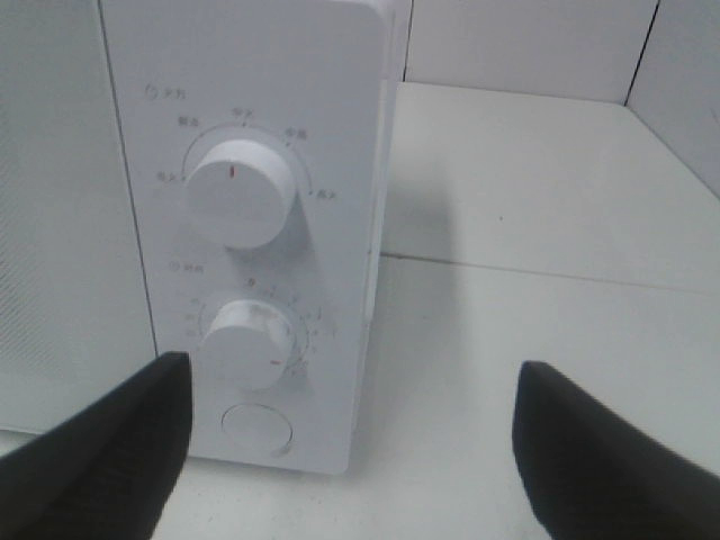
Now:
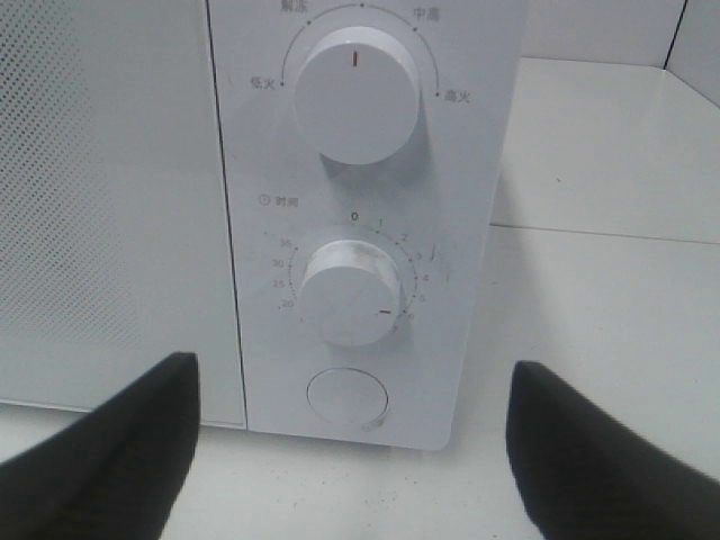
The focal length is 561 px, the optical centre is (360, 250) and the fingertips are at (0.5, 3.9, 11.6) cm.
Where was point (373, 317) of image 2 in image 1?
[266, 366]
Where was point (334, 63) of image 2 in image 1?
[215, 174]
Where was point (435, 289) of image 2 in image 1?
[324, 342]
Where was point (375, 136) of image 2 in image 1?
[253, 229]
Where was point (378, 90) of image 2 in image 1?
[252, 195]
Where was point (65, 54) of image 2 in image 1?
out of view
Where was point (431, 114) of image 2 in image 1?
[307, 207]
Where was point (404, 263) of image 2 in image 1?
[296, 321]
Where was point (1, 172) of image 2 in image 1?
out of view
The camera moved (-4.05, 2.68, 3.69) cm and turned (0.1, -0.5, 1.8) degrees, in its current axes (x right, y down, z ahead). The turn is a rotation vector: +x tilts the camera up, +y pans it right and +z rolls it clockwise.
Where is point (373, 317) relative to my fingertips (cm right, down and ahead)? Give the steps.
Match in image 1: (266, 366)
Lens distortion: small
Without the rotation = (266, 366) rotated by (-0.1, 0.5, -1.8) degrees = (275, 370)
Disparity in x = 275 - 373 = -98 px
Pixels from centre = 275 - 360 = -85 px
Depth = (focal length * move right - pixels from centre * move ahead) / disparity = (561 * (-4.05) - (-85) * 3.69) / (-98) = (-2272.05 - (-313.65)) / (-98) = -1958.4 / (-98) = 20.0 cm
Right of the camera = (x - centre x) * depth / focal length = (373 - 360) * 20.0 / 561 = 0.5 cm
Down from the camera = (y - centre y) * depth / focal length = (317 - 250) * 20.0 / 561 = 2.4 cm
Offset = (right, down, depth) - fingertips = (0.5, 2.4, 20.0) - (0.5, 3.9, 11.6) = (0.0, -1.5, 8.4) cm
If I closed now, would that point be between the fingertips? no
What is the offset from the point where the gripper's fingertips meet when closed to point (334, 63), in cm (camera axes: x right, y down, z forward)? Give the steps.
Match in image 1: (215, 174)
Lens distortion: small
Without the rotation = (215, 174) rotated by (-0.1, 0.5, -1.8) degrees = (218, 180)
Disparity in y = 180 - 63 = 117 px
Pixels from centre = 180 - 250 = -70 px
Depth = (focal length * move down - pixels from centre * move ahead) / disparity = (561 * 2.68 - (-70) * 3.69) / 117 = (1503.48 - (-258.3)) / 117 = 1761.78 / 117 = 15.1 cm
Right of the camera = (x - centre x) * depth / focal length = (334 - 360) * 15.1 / 561 = -0.7 cm
Down from the camera = (y - centre y) * depth / focal length = (63 - 250) * 15.1 / 561 = -5.0 cm
Offset = (right, down, depth) - fingertips = (-0.7, -5.0, 15.1) - (0.5, 3.9, 11.6) = (-1.2, -8.9, 3.5) cm
If I closed now, would that point be between the fingertips? no
